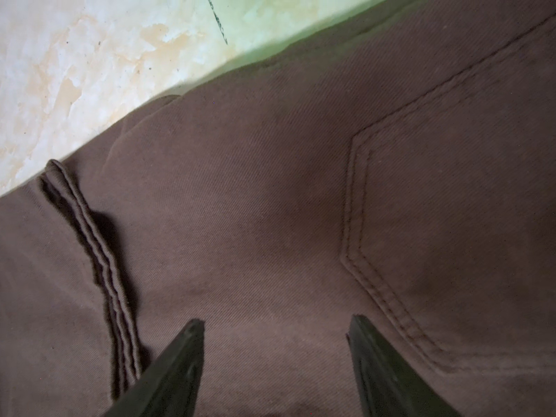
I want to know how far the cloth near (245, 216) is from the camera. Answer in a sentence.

It's 5.5 inches away.

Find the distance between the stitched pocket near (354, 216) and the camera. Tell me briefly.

Approximately 4.9 inches.

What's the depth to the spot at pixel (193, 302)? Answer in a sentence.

I'd say 6.2 inches.

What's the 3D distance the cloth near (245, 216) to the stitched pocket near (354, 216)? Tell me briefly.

About 2.4 inches apart.

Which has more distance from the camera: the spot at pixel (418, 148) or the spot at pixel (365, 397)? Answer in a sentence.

It's the spot at pixel (418, 148).

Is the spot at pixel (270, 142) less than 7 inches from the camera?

yep

